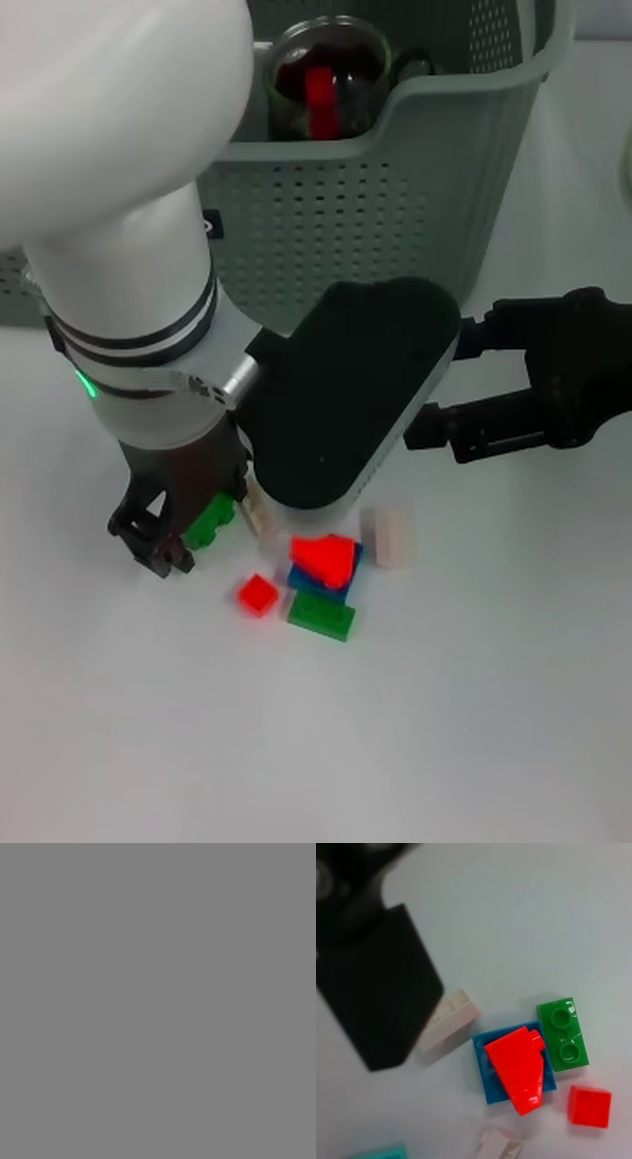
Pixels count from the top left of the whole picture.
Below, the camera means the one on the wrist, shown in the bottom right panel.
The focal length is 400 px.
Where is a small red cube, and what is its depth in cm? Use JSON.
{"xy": [589, 1107], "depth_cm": 17.7}
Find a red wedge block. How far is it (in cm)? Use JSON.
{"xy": [519, 1069], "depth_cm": 16.4}
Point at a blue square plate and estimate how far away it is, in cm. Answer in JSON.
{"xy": [484, 1067], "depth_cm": 18.1}
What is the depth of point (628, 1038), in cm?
18.8
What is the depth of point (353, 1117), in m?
0.19
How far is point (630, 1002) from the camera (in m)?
0.19
